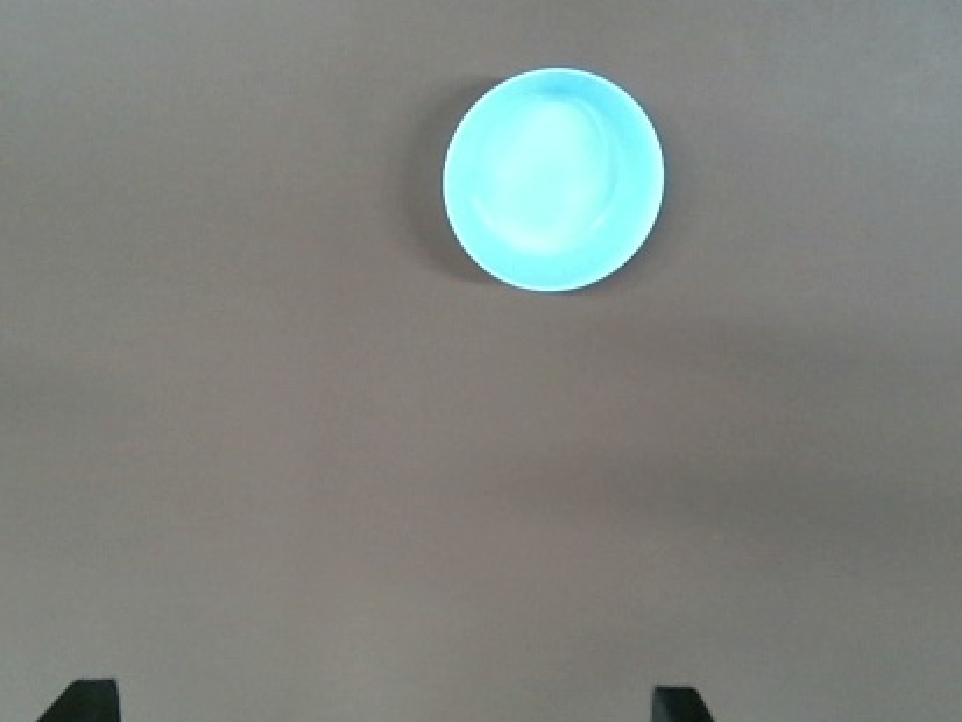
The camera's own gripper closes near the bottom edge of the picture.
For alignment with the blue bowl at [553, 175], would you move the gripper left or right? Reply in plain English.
Right, judging by the image.
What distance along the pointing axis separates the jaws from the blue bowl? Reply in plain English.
380 mm from the fingertips.
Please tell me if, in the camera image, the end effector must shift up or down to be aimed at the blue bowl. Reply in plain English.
Up, in the camera frame.
